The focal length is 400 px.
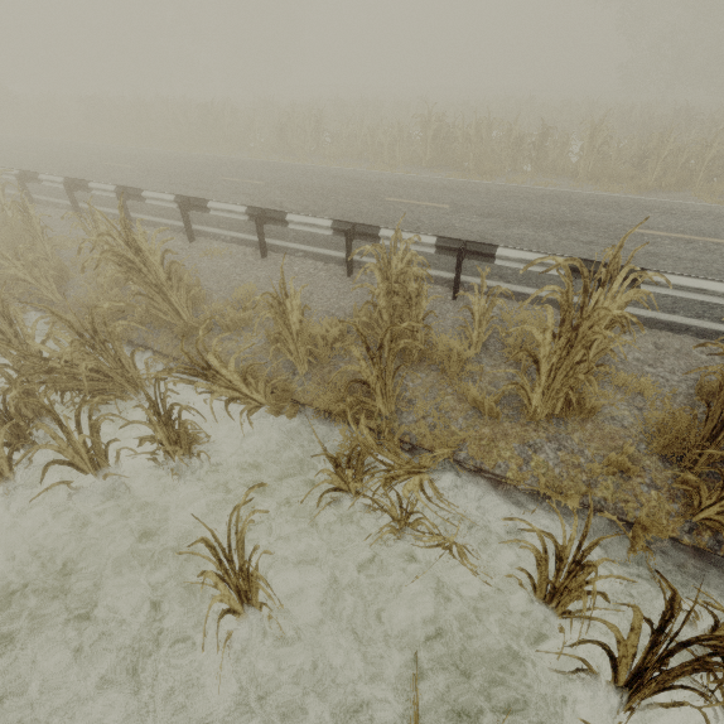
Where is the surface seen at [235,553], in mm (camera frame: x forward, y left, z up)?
(4175, 1261, -1904)

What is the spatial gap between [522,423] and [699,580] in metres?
1.89

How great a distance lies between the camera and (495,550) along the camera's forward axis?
13.0ft

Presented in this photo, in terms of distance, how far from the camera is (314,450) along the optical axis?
4.81 meters

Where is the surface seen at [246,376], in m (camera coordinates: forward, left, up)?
(4.33, 1.21, -0.14)

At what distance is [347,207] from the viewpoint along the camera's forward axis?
10.1 meters

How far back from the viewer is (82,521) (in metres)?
4.52

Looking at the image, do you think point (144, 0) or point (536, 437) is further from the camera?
point (144, 0)

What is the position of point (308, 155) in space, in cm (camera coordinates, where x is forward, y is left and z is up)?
(1751, 233, 911)

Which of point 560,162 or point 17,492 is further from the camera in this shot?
point 560,162

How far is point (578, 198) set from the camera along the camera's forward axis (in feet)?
34.8

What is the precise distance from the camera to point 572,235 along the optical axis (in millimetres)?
8199

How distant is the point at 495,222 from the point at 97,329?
25.8 feet

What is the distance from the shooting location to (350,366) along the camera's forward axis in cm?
369

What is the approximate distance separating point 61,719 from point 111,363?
10.6 ft

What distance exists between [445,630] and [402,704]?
0.64m

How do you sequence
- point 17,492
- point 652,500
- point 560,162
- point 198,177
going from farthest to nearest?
point 560,162 > point 198,177 > point 17,492 > point 652,500

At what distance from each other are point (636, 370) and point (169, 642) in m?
5.80

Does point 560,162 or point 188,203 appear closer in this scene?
point 188,203

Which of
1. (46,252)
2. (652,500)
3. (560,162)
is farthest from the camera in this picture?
(560,162)

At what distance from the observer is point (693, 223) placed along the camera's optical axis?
8.65 metres

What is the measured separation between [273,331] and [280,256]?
110 inches
